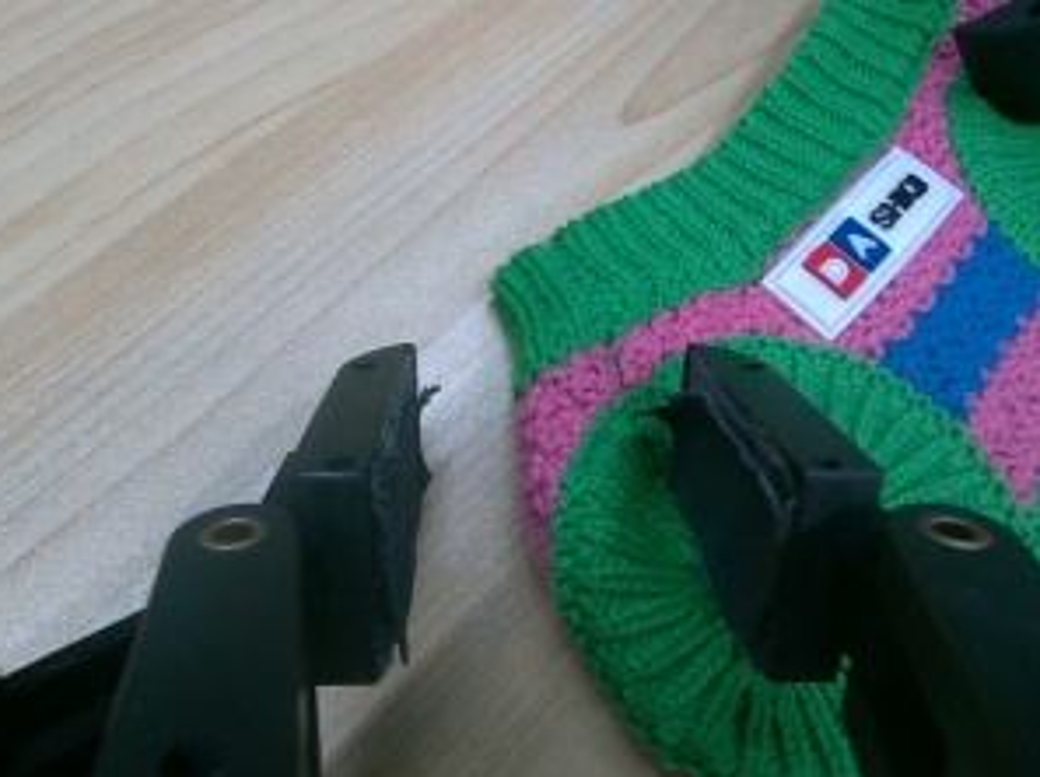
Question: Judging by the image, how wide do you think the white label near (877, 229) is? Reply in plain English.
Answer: The estimated width of the white label near (877, 229) is 15 millimeters.

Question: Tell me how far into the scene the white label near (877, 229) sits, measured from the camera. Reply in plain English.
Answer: From the viewpoint of this photo, the white label near (877, 229) is 125 millimeters away.

